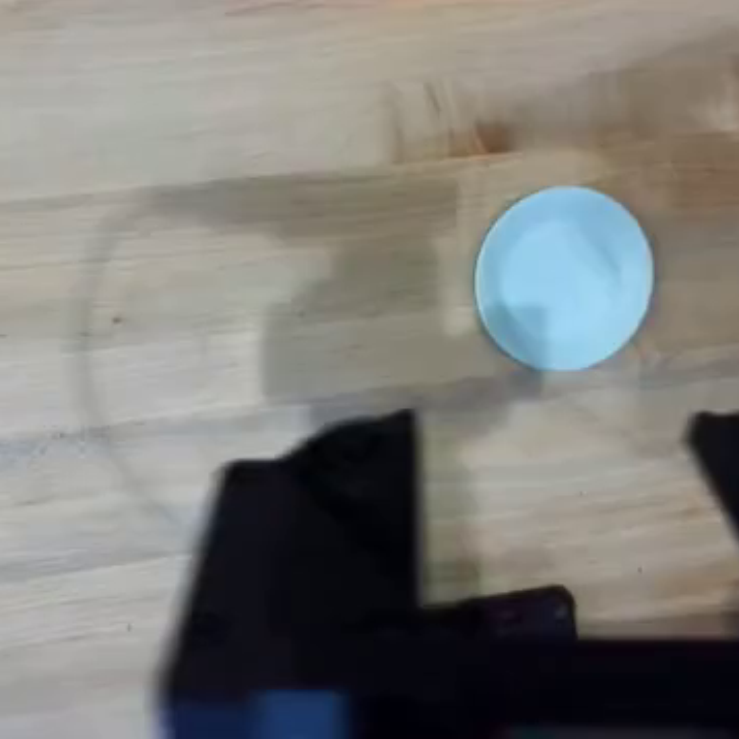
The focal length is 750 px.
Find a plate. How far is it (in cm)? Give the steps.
Location: (564, 279)
Endpoints: (563, 186), (563, 370)
Span in the image = 370 - 186 = 184 px
Physical span ~ 11.5 cm
Distance = focal length * physical span / span in the image = 750 * 11.5 / 184 = 46.9 cm
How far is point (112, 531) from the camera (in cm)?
47.5
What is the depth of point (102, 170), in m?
0.440
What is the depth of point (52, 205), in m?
0.440
